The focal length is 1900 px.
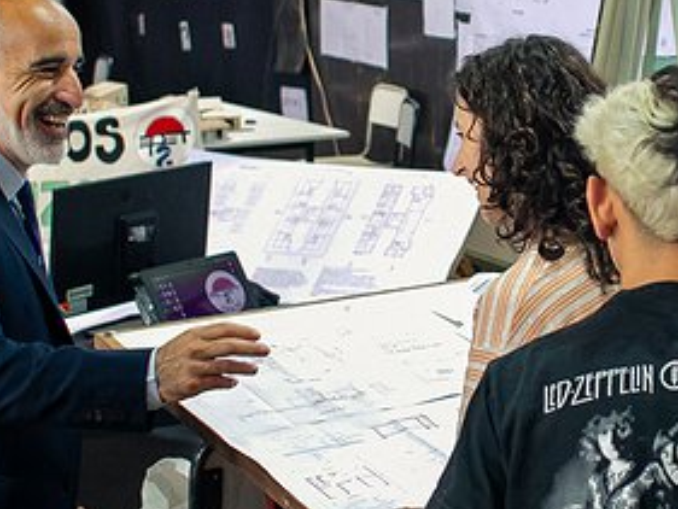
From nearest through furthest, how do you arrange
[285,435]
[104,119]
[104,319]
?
1. [285,435]
2. [104,319]
3. [104,119]

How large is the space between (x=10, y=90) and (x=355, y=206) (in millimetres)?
2454

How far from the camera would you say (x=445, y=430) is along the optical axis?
325cm

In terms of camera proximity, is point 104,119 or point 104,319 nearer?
point 104,319

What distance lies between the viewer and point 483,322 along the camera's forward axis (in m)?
2.40

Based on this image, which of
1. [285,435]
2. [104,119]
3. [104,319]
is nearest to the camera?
[285,435]

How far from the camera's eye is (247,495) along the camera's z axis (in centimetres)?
375

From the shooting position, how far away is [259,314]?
4128mm

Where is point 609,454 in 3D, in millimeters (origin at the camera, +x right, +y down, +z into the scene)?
(254, 189, 1774)

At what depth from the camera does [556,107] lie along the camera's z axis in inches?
105

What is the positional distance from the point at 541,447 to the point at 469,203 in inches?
124

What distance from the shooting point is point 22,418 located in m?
2.61

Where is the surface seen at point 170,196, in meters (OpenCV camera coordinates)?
(-0.38, -0.13, 4.45)

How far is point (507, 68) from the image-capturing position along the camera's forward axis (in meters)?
2.73

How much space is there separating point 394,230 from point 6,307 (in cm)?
237

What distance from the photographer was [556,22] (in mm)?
5842

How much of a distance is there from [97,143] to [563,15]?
4.73ft

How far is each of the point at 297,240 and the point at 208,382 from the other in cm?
235

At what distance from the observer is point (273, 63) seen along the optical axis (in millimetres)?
10370

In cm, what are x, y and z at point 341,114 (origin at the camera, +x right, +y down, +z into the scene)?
(2, -70, 971)

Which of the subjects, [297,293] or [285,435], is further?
[297,293]

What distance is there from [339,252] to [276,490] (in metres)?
2.03
